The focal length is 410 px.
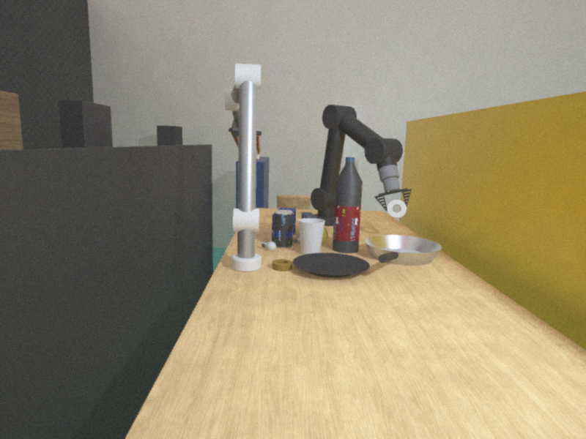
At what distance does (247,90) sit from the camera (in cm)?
111.6

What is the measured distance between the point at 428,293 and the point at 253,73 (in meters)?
0.735

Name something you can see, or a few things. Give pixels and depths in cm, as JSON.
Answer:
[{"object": "cup", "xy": [310, 235], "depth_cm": 127.5}, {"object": "pan", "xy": [402, 246], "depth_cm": 140.7}, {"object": "plate", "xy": [331, 264], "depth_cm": 119.9}]

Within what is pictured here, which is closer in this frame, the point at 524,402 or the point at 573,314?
the point at 524,402

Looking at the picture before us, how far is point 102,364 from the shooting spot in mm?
871

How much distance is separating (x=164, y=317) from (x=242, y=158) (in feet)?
1.984

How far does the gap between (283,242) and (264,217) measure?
0.575 metres

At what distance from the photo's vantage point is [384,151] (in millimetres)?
1480

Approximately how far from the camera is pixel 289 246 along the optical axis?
4.546 ft

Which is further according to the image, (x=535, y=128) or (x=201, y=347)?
(x=535, y=128)

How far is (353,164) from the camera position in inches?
51.91

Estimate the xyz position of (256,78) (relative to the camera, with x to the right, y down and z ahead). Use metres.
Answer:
(-0.099, -0.385, 1.115)

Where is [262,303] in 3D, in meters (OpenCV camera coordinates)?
(-0.067, 0.186, 0.907)

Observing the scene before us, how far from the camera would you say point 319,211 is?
179.9 cm

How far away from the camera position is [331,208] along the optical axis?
5.862 ft

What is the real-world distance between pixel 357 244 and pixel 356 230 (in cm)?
4.9

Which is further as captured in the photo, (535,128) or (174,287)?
(174,287)

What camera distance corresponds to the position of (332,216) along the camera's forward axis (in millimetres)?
1798
